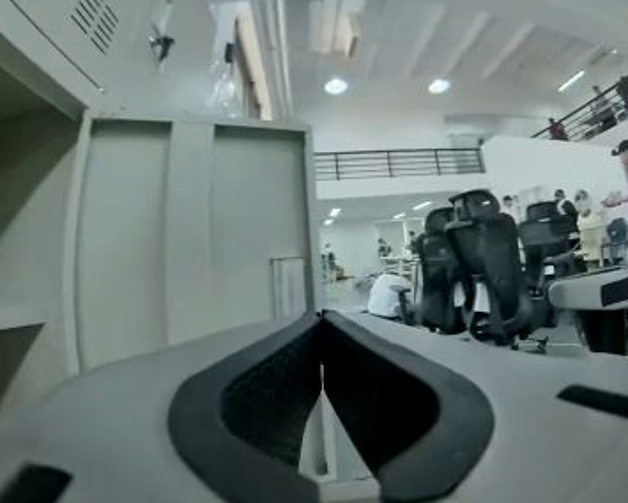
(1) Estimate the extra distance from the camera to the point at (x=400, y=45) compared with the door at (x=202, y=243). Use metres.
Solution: Looks like 3.6 meters.
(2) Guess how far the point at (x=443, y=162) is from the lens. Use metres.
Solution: The camera is 6.1 meters from the point at (x=443, y=162).
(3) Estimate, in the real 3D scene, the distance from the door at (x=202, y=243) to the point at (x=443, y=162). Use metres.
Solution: They're about 7.1 meters apart.
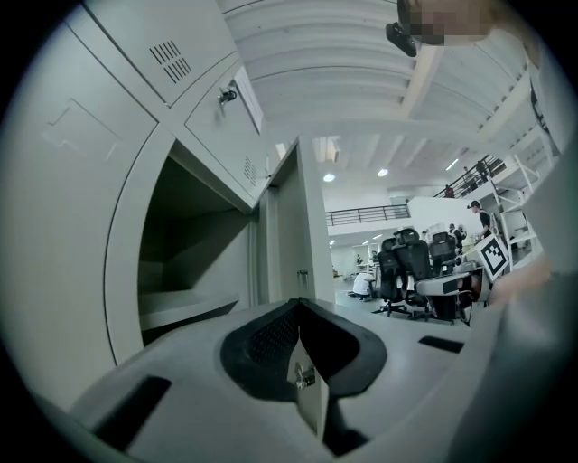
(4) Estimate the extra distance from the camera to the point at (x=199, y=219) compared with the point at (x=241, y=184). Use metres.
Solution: Looks like 0.1 meters.
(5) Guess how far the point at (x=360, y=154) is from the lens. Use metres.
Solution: The camera is 4.3 meters from the point at (x=360, y=154).
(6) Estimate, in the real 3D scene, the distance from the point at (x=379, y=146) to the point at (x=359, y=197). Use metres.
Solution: They're about 2.6 meters apart.
